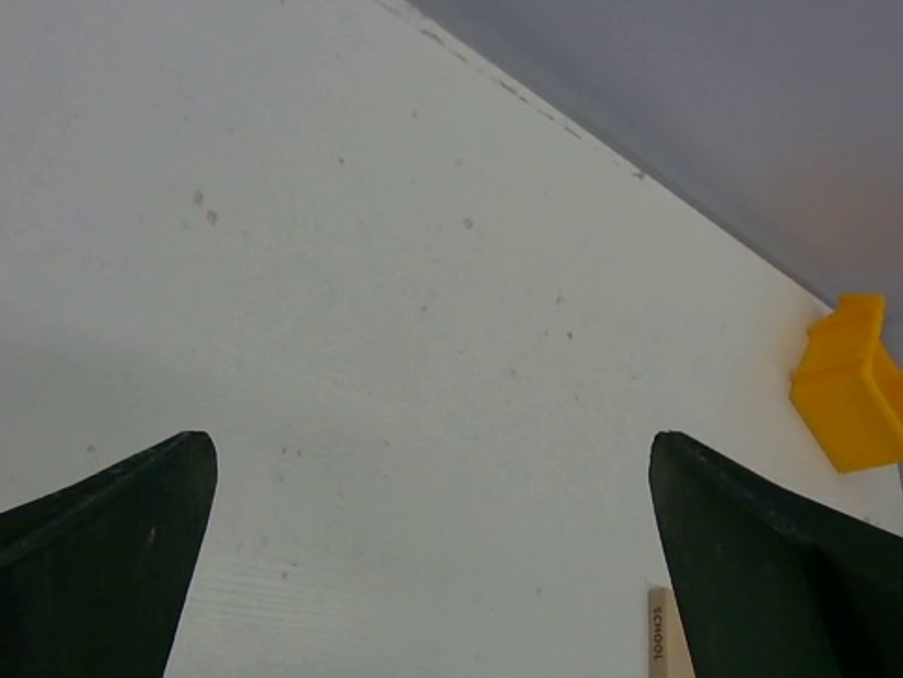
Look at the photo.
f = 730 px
What is the remaining forward travel for the fingers to reach the tan wooden block in cm?
8.2

Whether the tan wooden block is to the gripper's right.
yep

